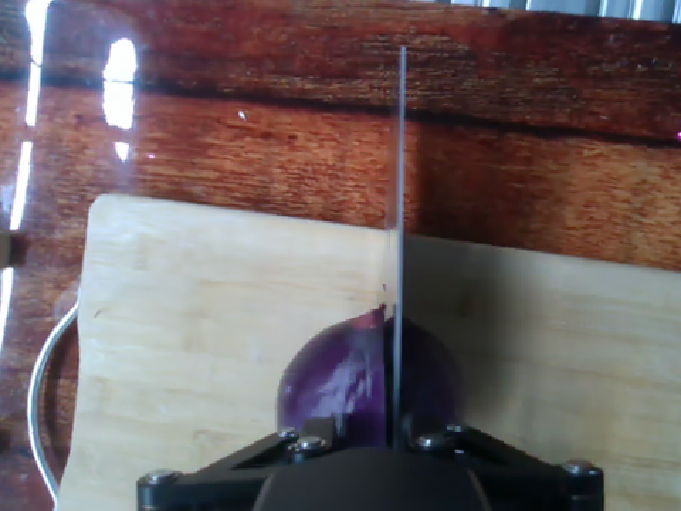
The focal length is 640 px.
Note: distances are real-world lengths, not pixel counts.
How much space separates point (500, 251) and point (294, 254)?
10.8cm

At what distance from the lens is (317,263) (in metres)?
0.34

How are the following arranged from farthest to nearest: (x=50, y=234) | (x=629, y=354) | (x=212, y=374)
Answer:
1. (x=50, y=234)
2. (x=212, y=374)
3. (x=629, y=354)

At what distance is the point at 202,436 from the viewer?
1.158 ft

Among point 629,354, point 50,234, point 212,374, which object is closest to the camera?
point 629,354

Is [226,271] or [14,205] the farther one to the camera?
[14,205]

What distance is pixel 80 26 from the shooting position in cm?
36.2

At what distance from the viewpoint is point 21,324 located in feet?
1.24

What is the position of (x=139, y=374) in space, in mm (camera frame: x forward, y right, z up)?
(354, -107, -64)

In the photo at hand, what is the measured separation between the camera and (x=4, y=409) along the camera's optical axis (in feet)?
1.25

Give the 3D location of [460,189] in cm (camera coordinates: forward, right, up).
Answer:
(34.5, 6.5, 3.6)

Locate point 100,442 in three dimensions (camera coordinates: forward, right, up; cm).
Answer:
(36.0, -13.0, -10.1)

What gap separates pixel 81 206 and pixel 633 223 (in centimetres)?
30.3

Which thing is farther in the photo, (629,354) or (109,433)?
(109,433)

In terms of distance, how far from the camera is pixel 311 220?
13.44 inches

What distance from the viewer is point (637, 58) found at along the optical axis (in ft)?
1.08

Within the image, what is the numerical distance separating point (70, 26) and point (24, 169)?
0.08m

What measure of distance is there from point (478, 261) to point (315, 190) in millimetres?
97

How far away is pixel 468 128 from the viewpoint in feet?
1.12

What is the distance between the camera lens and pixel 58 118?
36.7 centimetres

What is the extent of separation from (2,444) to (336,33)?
0.30 metres

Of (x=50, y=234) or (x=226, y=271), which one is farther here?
(x=50, y=234)

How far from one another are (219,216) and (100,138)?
3.32 inches
